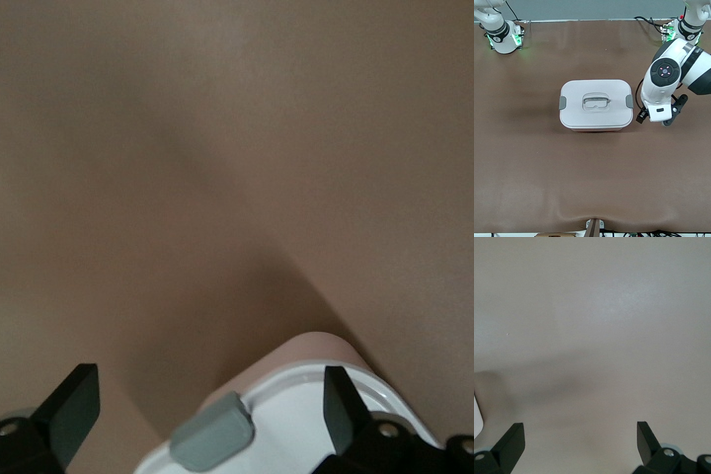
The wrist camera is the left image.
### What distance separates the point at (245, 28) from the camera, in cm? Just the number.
37.7

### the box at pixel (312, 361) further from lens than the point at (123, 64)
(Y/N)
N

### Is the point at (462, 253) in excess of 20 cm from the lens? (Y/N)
Y

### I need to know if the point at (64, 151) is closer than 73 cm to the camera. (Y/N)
Y

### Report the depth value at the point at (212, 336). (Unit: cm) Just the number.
42.2

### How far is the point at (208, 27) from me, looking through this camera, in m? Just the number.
0.383

